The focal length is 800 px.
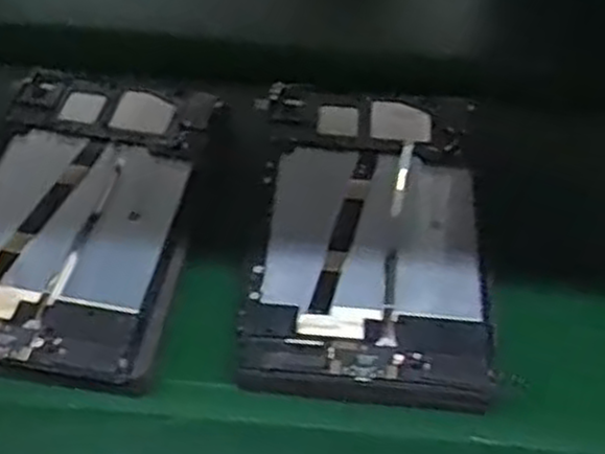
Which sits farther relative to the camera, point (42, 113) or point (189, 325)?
point (42, 113)

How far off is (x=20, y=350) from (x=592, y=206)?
0.519 metres

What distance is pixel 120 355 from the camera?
1.452 feet

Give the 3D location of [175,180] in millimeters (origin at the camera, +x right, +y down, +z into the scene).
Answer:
(-85, -31, 530)

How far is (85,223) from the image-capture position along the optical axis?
0.506 metres

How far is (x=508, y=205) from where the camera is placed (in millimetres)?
757

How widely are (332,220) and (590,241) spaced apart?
31.9 cm

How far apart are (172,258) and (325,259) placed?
0.094 metres

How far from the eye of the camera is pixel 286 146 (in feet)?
1.819

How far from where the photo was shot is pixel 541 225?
742 millimetres

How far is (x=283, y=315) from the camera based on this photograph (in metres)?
0.466

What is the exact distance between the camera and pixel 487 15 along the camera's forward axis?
940mm

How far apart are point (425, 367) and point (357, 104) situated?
0.220 meters

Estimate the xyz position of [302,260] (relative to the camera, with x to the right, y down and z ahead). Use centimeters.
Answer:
(0.0, 2.1, 49.3)

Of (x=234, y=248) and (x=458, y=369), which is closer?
(x=458, y=369)

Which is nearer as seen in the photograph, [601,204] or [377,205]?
[377,205]

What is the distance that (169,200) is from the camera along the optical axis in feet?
1.699

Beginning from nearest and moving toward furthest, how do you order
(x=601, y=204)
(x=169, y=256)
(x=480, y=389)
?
(x=480, y=389), (x=169, y=256), (x=601, y=204)

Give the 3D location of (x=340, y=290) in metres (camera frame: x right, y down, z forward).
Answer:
(0.023, 0.038, 0.477)

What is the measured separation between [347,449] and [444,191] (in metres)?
0.185

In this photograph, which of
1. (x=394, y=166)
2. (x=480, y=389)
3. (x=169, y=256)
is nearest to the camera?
(x=480, y=389)

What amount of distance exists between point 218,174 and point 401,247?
0.437ft

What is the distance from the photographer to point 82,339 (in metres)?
0.447
